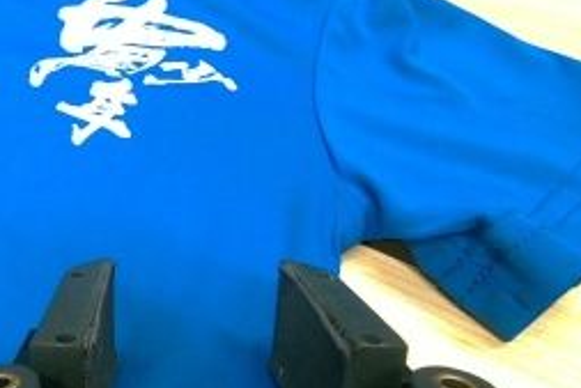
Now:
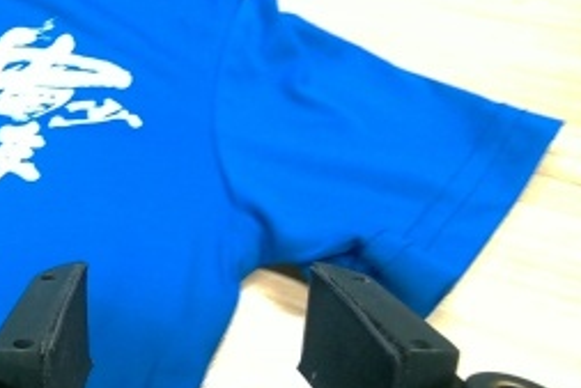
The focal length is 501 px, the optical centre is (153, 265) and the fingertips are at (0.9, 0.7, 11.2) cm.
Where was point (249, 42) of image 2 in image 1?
[355, 8]
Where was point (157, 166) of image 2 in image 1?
[252, 131]
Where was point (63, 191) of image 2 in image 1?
[152, 152]
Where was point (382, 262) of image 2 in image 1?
[508, 244]
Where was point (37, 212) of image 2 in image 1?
[125, 172]
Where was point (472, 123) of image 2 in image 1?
out of view
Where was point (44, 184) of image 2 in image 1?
[134, 144]
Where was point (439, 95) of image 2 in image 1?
[570, 73]
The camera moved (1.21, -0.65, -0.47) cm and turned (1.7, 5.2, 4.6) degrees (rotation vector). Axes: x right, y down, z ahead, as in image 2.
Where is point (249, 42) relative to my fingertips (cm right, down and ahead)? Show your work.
Match in image 1: (355, 8)
Lens distortion: small
Corrected for the turn = (355, 8) rotated by (-1.7, -5.2, -4.6) degrees = (282, 21)
Shift in x = 282 − 249 = 33 px
Pixels from centre = 282 − 153 = 129 px
Depth = (focal length × move right − pixels from centre × move ahead) / shift = (501 × 1.21 − 129 × (-0.47)) / 33 = (606.21 − (-60.63)) / 33 = 666.84 / 33 = 20.2 cm
Right of the camera = (x − centre x) × depth / focal length = (249 − 153) × 20.2 / 501 = 3.9 cm
Down from the camera = (y − centre y) × depth / focal length = (42 − 265) × 20.2 / 501 = -9.0 cm
Offset = (right, down, depth) − fingertips = (3.9, -9.0, 20.2) − (0.9, 0.7, 11.2) = (3.0, -9.7, 9.0) cm
If I closed now, would that point be between the fingertips? no
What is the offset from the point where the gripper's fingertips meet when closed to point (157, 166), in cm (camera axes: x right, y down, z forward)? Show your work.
Match in image 1: (252, 131)
Lens distortion: small
Corrected for the turn = (252, 131) rotated by (-1.7, -5.2, -4.6) degrees = (195, 143)
Shift in x = 195 − 157 = 38 px
Pixels from centre = 195 − 153 = 42 px
Depth = (focal length × move right − pixels from centre × move ahead) / shift = (501 × 1.21 − 42 × (-0.47)) / 38 = (606.21 − (-19.74)) / 38 = 625.95 / 38 = 16.5 cm
Right of the camera = (x − centre x) × depth / focal length = (157 − 153) × 16.5 / 501 = 0.1 cm
Down from the camera = (y − centre y) × depth / focal length = (166 − 265) × 16.5 / 501 = -3.3 cm
Offset = (right, down, depth) − fingertips = (0.1, -3.3, 16.5) − (0.9, 0.7, 11.2) = (-0.8, -4.0, 5.3) cm
If I closed now, would that point be between the fingertips? no
